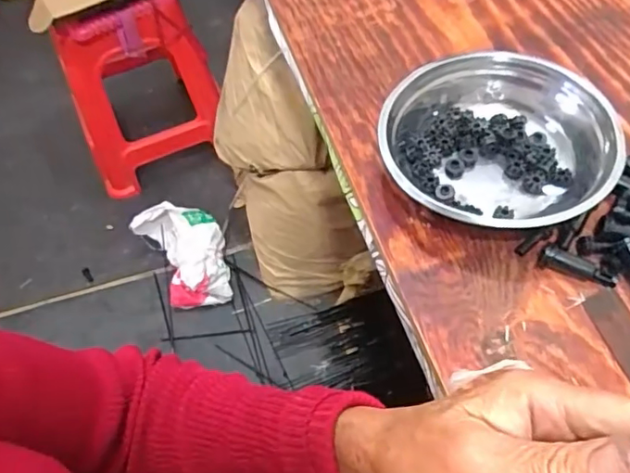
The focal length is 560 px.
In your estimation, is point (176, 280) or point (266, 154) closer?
point (266, 154)

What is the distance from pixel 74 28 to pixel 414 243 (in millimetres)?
1012

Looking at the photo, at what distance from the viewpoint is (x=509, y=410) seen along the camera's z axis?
22.5 centimetres

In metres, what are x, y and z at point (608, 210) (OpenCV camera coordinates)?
(0.281, -0.025, 0.535)

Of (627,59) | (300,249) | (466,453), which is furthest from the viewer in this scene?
(300,249)

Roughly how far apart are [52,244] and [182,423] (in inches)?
52.07

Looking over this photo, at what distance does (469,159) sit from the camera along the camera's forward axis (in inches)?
22.97

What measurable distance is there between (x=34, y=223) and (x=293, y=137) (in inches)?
35.20

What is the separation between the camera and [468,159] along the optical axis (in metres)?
0.58

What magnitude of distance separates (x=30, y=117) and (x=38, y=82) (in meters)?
0.12

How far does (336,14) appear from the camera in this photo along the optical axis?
75.4cm

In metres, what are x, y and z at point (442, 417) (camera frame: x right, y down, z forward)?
(0.052, 0.074, 0.227)

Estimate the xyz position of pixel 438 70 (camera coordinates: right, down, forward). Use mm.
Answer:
(133, -179, 601)

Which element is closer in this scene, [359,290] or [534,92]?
[534,92]

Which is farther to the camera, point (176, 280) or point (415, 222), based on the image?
point (176, 280)

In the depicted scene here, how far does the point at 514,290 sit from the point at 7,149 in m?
1.61

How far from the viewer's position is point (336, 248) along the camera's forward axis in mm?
1168

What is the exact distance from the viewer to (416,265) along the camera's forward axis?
0.53 metres

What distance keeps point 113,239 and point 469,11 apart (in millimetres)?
1112

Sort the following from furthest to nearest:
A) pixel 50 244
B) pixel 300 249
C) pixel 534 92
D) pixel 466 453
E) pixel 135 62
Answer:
pixel 135 62, pixel 50 244, pixel 300 249, pixel 534 92, pixel 466 453

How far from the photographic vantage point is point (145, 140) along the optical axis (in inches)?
58.47

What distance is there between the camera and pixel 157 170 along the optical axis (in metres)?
1.61

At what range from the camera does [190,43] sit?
4.413 ft
